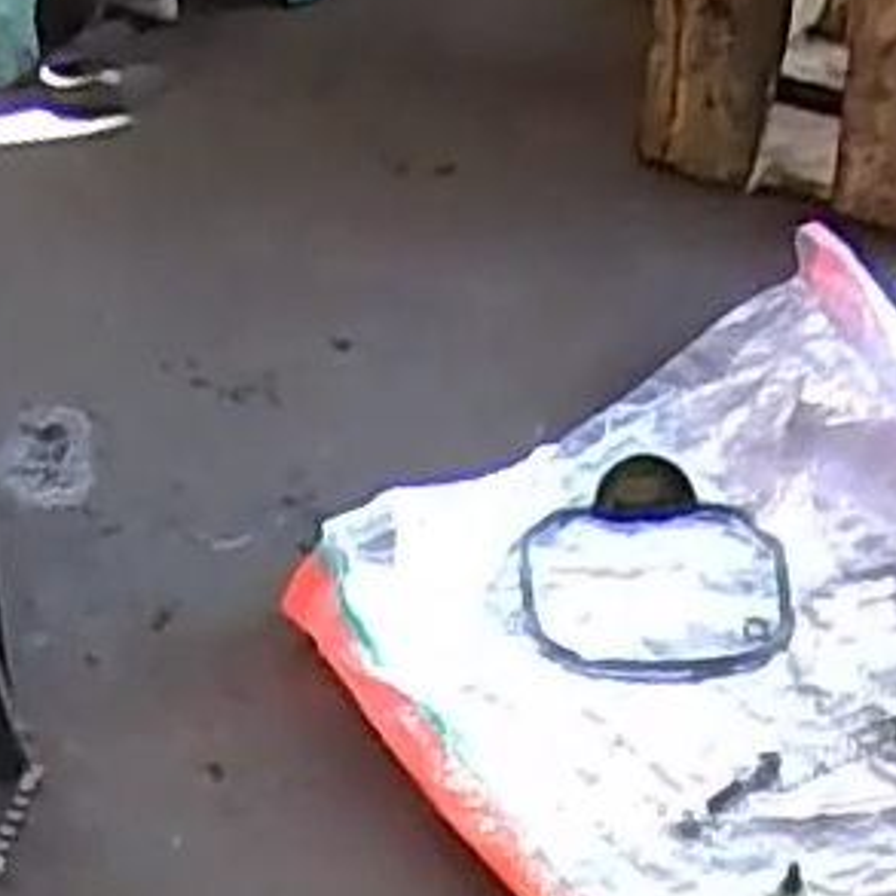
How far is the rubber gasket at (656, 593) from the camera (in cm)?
82.2
